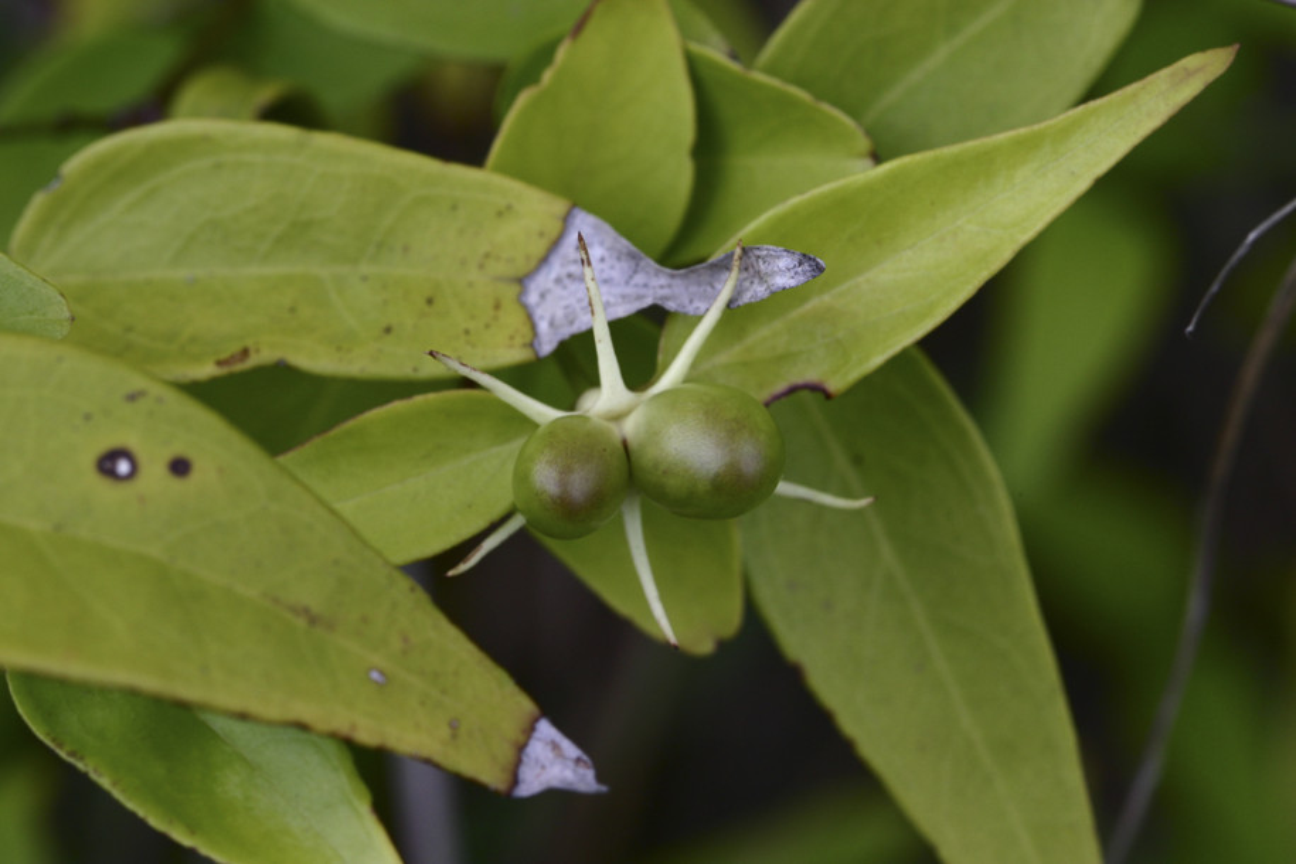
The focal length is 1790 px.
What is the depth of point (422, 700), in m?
0.096
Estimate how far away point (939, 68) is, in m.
0.127
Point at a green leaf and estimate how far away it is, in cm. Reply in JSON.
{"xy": [924, 240], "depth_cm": 10.7}
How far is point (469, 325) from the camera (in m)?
0.113
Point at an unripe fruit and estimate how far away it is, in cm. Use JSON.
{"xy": [704, 451], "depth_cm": 9.9}
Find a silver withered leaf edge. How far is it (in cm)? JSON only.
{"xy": [642, 281], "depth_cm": 11.3}
